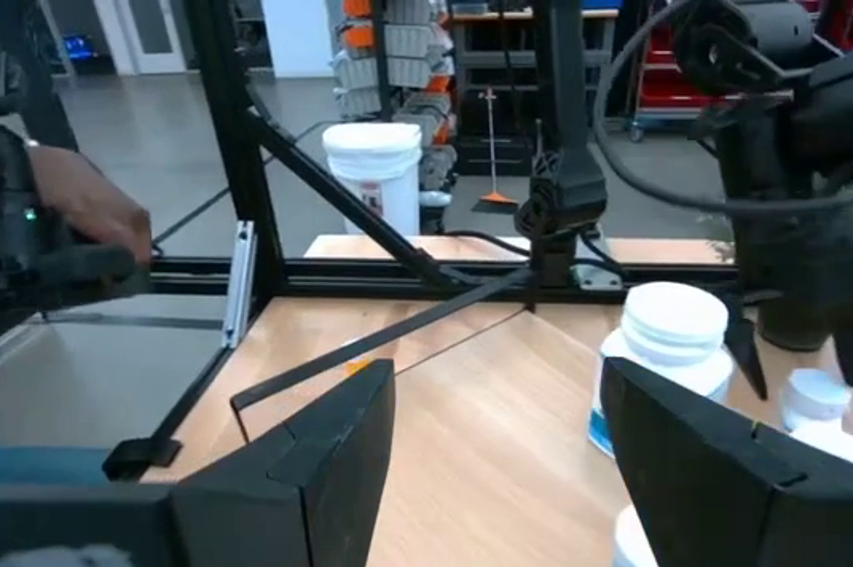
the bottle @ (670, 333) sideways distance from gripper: 7.6 centimeters to the right.
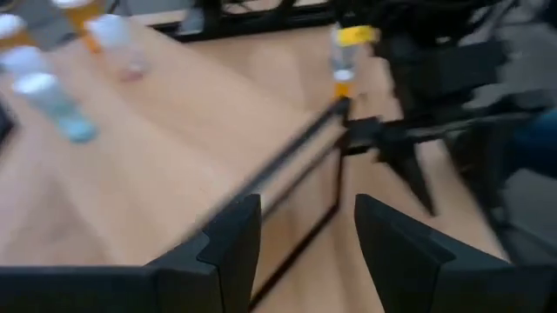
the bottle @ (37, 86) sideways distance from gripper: 20.1 centimeters to the left.
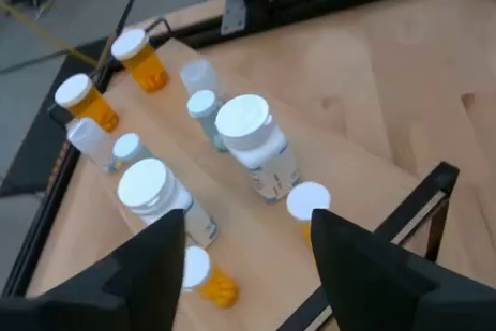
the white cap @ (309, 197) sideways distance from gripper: 4.4 centimeters to the right.
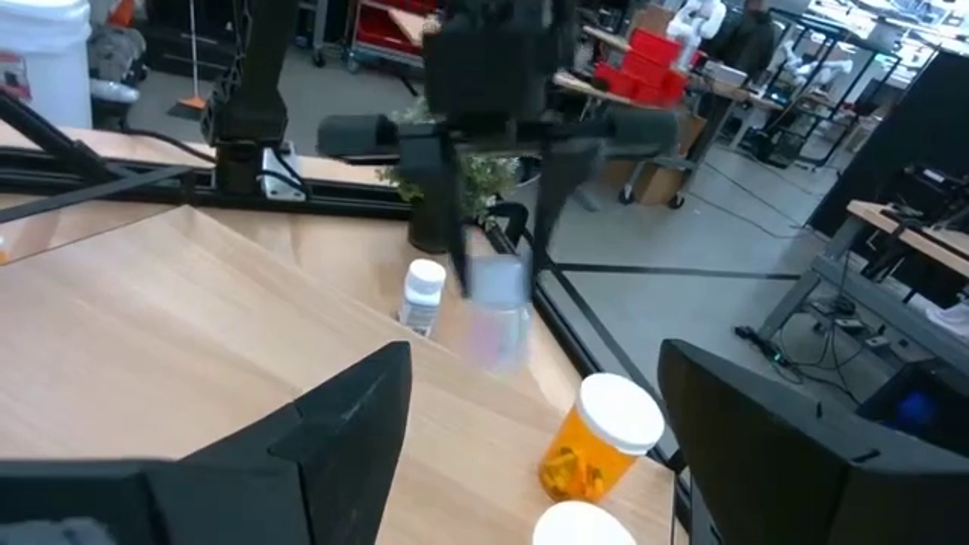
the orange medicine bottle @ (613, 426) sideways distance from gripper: 5.0 centimeters to the right.
